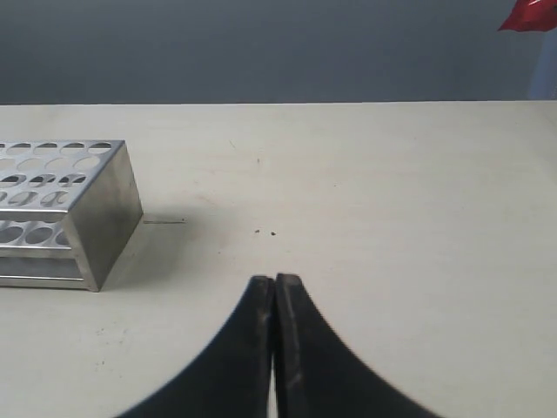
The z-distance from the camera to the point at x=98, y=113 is 0.663 m.
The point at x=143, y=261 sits 0.389 m from the camera.
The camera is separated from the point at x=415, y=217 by 0.425 m.
